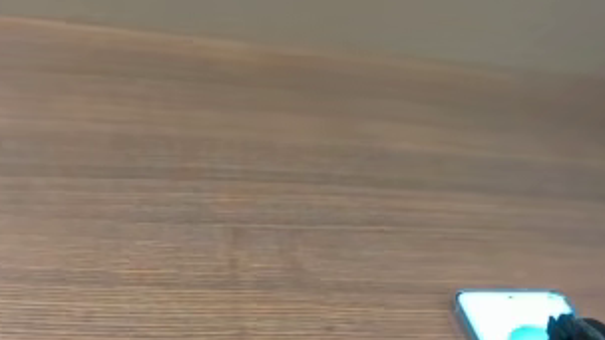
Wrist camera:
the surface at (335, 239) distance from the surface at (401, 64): 30.6 cm
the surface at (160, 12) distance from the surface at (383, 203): 29.8 cm
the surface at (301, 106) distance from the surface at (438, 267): 19.6 cm
